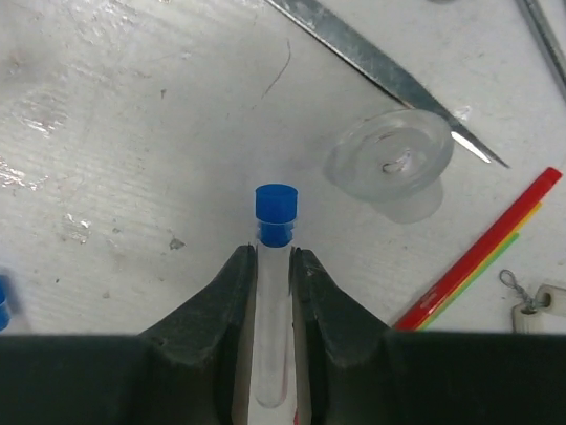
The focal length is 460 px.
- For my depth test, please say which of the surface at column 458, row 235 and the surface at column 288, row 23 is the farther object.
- The surface at column 458, row 235
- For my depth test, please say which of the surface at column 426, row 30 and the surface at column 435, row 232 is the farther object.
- The surface at column 435, row 232
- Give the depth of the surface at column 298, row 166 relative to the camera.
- Approx. 0.158 m
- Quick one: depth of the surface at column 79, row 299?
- Approx. 0.162 m
